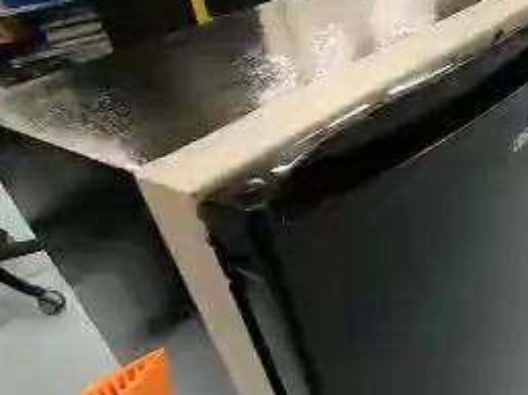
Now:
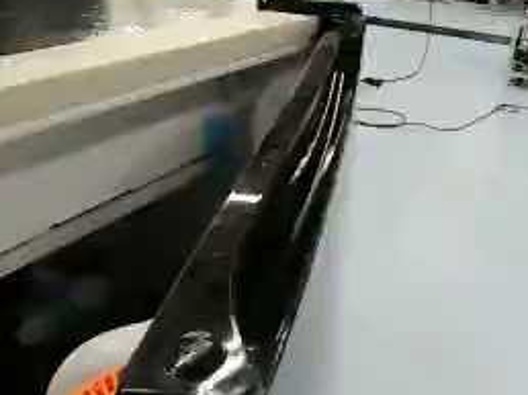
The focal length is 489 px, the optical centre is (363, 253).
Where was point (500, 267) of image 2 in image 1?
out of view
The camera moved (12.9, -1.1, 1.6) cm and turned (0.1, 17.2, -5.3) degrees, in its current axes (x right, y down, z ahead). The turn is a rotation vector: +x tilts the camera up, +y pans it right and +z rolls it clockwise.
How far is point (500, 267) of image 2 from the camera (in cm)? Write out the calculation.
Match in image 1: out of view, so can't triangulate
Depth: about 154.8 cm
